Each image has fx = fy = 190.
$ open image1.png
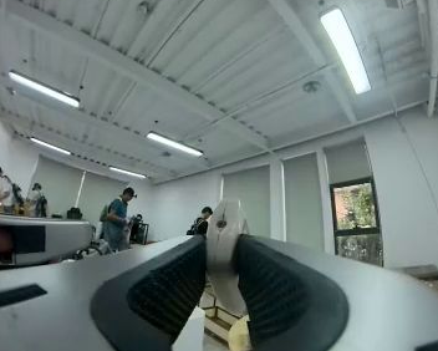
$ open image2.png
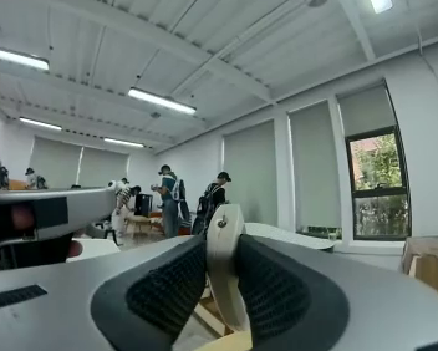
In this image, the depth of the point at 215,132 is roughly 482 cm.
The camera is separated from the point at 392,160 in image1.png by 242 cm.
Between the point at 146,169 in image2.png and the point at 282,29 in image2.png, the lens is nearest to the point at 282,29 in image2.png.
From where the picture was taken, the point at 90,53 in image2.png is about 222 cm away.
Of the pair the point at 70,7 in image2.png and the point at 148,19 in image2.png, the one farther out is the point at 148,19 in image2.png.
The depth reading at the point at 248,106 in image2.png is 376 cm.
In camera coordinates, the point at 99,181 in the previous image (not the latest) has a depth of 599 cm.
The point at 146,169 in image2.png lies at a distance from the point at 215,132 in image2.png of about 267 cm.
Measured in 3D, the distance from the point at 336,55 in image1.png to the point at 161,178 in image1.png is 635 cm.
